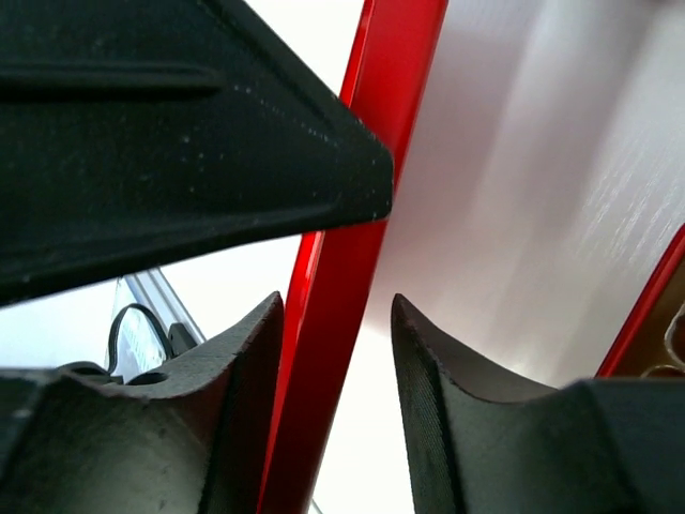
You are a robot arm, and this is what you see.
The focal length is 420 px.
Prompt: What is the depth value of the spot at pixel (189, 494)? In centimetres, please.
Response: 7 cm

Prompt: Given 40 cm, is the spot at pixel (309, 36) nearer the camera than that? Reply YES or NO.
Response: YES

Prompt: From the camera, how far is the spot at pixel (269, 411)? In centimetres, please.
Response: 12 cm

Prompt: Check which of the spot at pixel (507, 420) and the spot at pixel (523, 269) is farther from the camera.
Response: the spot at pixel (523, 269)

